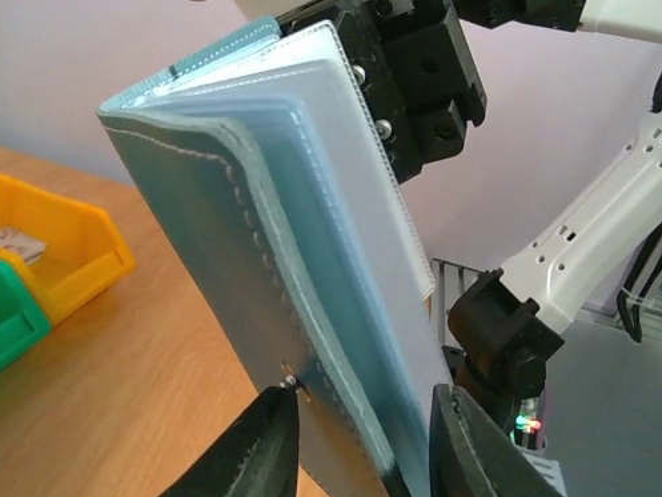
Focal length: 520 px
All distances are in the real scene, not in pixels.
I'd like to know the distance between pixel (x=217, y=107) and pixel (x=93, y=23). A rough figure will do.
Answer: 29 inches
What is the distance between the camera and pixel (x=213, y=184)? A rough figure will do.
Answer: 3 inches
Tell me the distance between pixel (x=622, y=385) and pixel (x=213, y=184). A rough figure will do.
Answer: 26 inches
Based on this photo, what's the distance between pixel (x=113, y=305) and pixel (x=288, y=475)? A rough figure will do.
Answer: 20 inches
